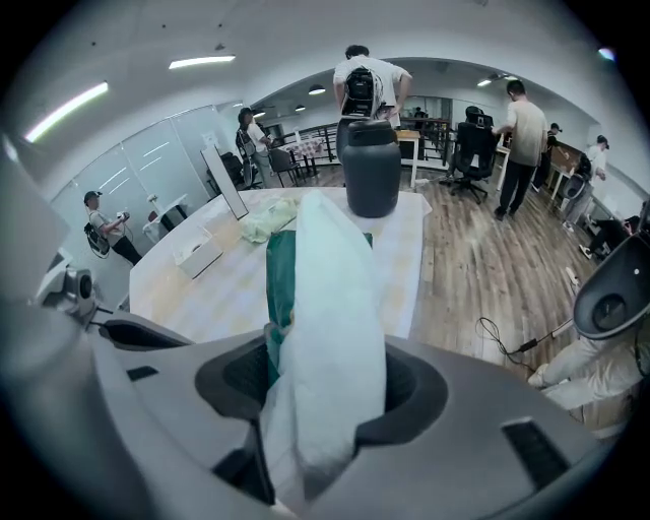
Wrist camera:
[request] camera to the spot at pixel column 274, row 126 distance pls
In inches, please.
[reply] 160.8 in
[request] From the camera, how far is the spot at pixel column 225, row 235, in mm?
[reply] 472 mm
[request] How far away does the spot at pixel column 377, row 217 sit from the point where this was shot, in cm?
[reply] 37.1 cm
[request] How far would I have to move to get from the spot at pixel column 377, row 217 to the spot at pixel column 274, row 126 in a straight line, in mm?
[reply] 5946 mm
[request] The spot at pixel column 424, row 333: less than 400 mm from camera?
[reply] Nope
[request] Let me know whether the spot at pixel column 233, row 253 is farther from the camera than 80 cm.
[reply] Nope
